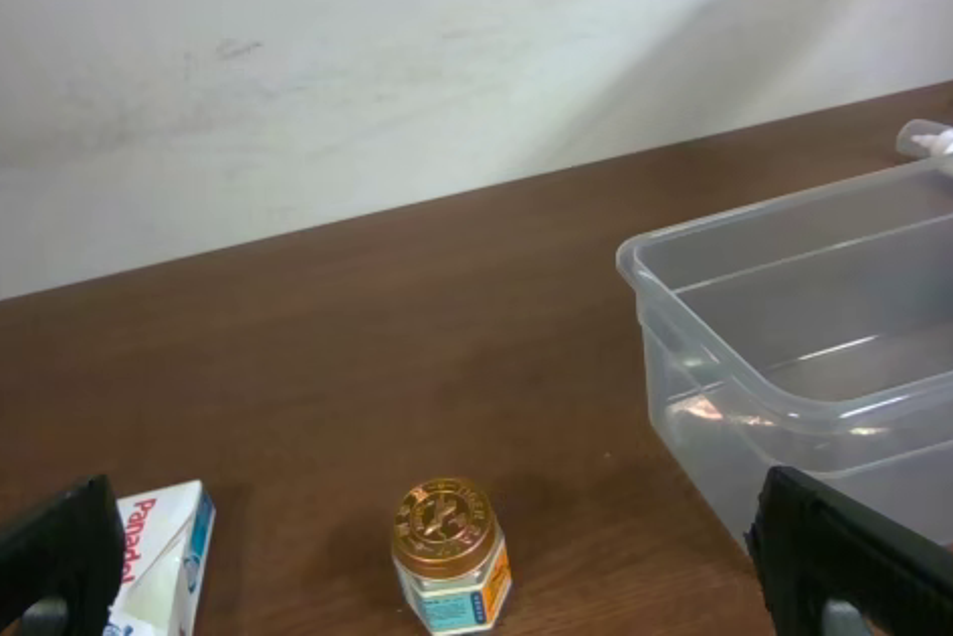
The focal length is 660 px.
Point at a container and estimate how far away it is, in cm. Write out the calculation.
Position in the image: (449, 538)
Edge pixels: (397, 566), (504, 547)
Size in the image = sqrt((504 - 397)^2 + (566 - 547)^2) = 109 px
Physical size: about 4.0 cm
Depth = focal length * physical size / size in the image = 660 * 4.0 / 109 = 24.2 cm
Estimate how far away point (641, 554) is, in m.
0.272
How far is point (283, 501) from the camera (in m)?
0.331
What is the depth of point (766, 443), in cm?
21.2
